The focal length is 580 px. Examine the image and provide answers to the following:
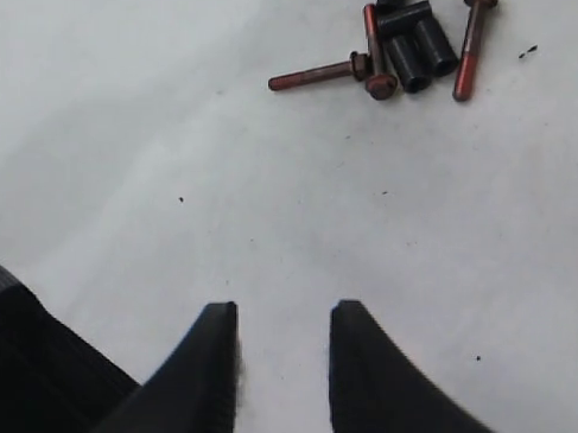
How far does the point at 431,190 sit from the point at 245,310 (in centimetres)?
13.8

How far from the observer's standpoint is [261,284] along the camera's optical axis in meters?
0.374

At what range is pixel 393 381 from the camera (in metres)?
0.089

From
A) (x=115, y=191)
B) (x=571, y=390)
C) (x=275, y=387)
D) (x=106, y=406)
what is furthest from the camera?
(x=115, y=191)

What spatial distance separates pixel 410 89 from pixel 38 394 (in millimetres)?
331

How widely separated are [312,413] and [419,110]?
192mm

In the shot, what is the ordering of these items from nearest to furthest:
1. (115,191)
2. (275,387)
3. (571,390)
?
(571,390)
(275,387)
(115,191)

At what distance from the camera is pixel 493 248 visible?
0.321 m

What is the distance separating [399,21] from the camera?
36.9cm

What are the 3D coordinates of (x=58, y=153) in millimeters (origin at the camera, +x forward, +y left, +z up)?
(486, 194, 53)

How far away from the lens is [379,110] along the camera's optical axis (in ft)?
1.225

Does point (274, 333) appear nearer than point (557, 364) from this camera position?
No

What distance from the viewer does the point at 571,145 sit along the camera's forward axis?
12.55 inches

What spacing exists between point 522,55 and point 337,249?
160 millimetres

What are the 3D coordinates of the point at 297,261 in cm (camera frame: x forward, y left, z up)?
(36.8, -0.5, -2.8)

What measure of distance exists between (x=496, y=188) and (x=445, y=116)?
0.181 ft

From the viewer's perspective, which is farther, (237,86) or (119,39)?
(119,39)

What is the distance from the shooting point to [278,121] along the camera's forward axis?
1.324ft

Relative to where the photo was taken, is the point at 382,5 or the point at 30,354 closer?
the point at 382,5

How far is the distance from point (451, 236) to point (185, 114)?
0.222 m

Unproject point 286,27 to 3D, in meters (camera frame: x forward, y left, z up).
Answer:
(0.425, 0.002, 0.140)

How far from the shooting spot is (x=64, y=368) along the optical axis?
41.8cm

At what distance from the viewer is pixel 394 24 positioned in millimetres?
371
